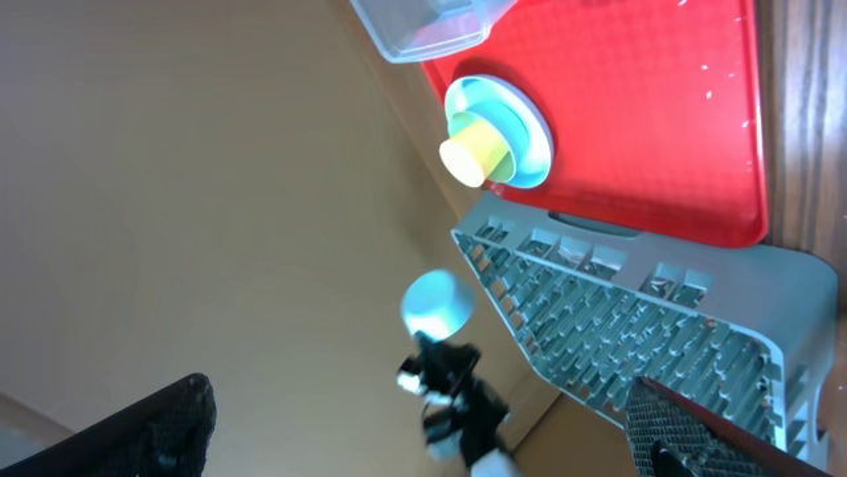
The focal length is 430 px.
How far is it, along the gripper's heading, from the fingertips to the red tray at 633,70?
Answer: Roughly 36.1 cm
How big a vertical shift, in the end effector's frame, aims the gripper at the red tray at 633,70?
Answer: 4.7 cm up
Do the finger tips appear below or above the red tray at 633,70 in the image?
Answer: Below
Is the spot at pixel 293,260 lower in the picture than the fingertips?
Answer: No
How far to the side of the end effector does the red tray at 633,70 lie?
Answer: 19.9 cm right
